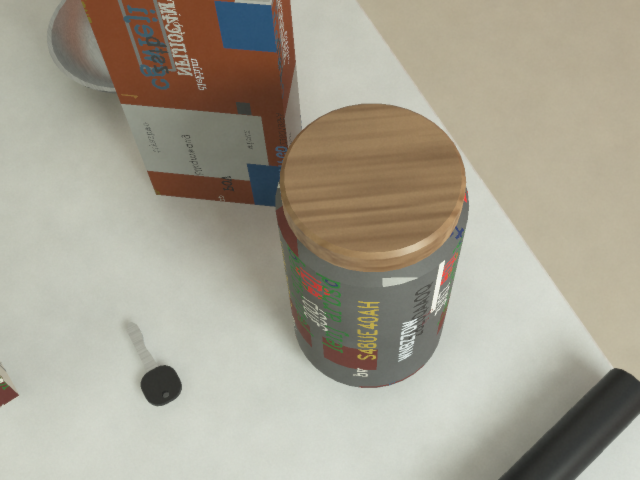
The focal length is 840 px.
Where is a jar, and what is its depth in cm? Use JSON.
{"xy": [371, 240], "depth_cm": 32.8}
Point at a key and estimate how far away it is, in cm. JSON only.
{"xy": [155, 373], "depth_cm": 45.8}
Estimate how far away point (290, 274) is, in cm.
37.9
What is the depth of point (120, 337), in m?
0.473
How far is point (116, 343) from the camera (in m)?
0.471
